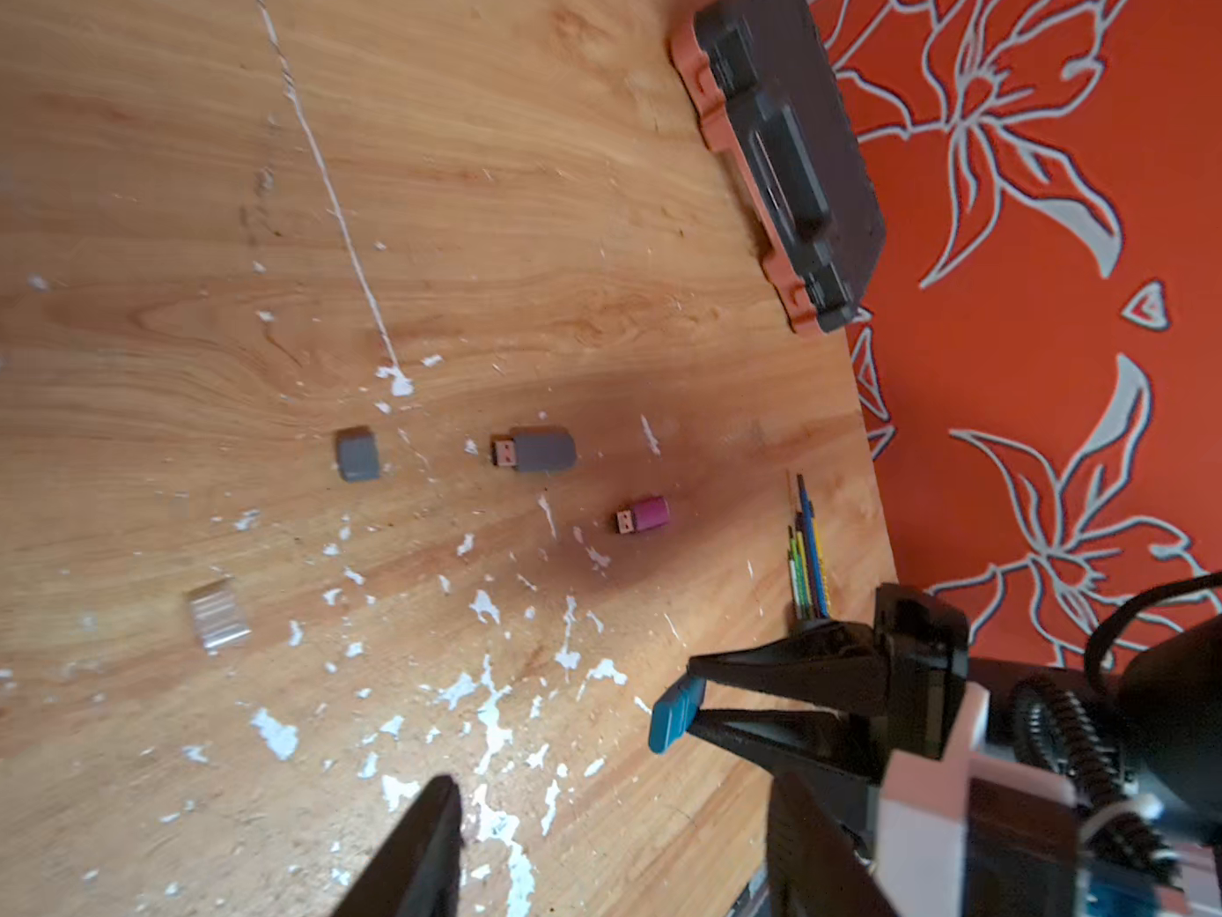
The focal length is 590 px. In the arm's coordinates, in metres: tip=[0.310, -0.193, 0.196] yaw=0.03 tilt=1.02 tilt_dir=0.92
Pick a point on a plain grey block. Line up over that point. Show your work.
Plain grey block: at (355, 441)
Going straight down, the gripper lands at: (267, 708)
Offset right in the picture: about 0.017 m
Offset up in the picture: about 0.095 m
Picture right, in the arm's axes = (cos(yaw), sin(yaw)) = (cos(0.03), sin(0.03)) = (1.000, 0.030)
Picture up, in the arm's axes = (-sin(yaw), cos(yaw)) = (-0.030, 1.000)
Move = offset right * picture right + offset up * picture up = 0.017 * (1.000, 0.030) + 0.095 * (-0.030, 1.000) = (0.014, 0.096) m
New position = tip + move = (0.310, -0.193) + (0.014, 0.096) = (0.324, -0.097) m
Distance to move = sqrt(0.014^2 + 0.096^2) = 0.097 m
Lined up already (within 0.02 m)? 0.097 >= 0.02, so no
